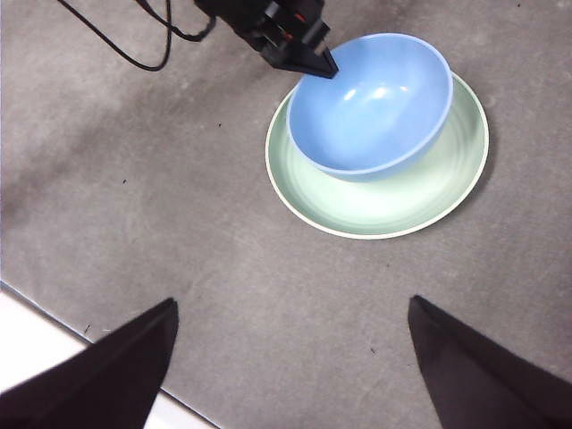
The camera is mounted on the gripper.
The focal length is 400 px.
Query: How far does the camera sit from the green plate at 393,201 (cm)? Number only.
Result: 36.1
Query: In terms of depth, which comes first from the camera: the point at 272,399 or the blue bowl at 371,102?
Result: point at 272,399
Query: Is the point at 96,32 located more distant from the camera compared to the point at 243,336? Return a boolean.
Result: true
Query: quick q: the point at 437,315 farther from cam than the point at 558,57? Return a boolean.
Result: false
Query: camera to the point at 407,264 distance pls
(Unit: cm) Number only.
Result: 34.2
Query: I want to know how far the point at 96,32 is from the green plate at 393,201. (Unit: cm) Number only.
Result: 46.2
